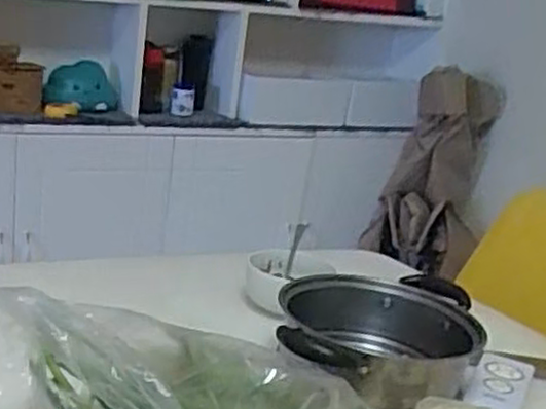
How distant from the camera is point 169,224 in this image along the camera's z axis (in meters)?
1.913

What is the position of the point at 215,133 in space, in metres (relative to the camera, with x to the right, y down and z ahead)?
(-0.150, -0.178, 1.908)

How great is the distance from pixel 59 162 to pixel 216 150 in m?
0.409

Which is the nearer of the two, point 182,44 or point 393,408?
point 393,408

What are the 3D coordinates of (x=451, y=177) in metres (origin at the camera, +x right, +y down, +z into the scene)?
(0.441, -0.063, 2.045)

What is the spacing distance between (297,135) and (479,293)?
1032 millimetres

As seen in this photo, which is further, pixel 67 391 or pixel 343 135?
pixel 343 135

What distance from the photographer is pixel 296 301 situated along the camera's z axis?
0.819 meters

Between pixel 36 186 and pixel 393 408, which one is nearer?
pixel 393 408

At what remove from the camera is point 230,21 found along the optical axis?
1854 millimetres

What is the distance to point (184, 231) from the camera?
1936mm

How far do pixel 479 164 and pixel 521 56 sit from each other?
0.268m

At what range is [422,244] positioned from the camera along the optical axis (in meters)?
2.006

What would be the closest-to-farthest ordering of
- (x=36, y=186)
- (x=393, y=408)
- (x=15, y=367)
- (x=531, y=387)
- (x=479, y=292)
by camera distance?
(x=15, y=367)
(x=393, y=408)
(x=531, y=387)
(x=479, y=292)
(x=36, y=186)

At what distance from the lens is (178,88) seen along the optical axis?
1.861 m

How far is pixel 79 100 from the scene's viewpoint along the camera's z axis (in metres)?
1.744

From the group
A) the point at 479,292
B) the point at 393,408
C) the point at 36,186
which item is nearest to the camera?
the point at 393,408

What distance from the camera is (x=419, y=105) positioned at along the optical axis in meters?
2.038

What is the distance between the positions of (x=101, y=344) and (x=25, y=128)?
1.265m

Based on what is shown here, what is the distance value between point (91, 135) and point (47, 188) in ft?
0.534

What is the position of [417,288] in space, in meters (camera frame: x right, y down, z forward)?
(0.150, 0.091, 0.833)

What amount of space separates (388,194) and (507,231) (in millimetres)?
998

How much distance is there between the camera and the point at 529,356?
88.0 cm
